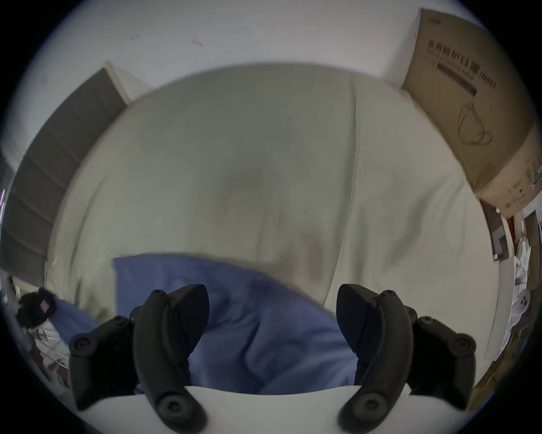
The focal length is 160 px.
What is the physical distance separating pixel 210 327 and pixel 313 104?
360 millimetres

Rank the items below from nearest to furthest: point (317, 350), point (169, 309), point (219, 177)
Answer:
1. point (169, 309)
2. point (317, 350)
3. point (219, 177)

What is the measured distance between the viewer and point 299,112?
0.23 metres

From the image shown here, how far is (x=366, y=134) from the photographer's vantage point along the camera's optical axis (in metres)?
0.20

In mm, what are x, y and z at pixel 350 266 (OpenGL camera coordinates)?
(74, -46, -134)

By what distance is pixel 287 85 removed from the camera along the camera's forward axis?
0.28 meters

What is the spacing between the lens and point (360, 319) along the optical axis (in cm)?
7.0

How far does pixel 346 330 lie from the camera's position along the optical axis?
79mm

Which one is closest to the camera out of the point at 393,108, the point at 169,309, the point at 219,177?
the point at 169,309

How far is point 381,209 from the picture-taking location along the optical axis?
0.15 metres

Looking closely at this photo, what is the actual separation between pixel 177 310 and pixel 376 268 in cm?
16.5

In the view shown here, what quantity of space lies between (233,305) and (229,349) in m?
0.04

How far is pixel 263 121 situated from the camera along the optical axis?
0.22 meters

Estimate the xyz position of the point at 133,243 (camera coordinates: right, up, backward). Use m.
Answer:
(-0.177, -0.034, -0.156)

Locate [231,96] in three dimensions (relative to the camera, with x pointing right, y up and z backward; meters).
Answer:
(-0.085, 0.259, -0.273)

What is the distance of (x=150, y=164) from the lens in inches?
8.17

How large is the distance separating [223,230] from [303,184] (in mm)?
98

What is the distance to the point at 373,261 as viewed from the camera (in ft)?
0.44

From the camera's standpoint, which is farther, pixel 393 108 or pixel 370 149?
pixel 393 108

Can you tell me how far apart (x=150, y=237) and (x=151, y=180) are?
9.3 centimetres

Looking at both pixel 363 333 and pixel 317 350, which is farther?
pixel 317 350

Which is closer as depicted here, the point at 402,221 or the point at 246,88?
the point at 402,221

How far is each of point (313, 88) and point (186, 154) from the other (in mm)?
300
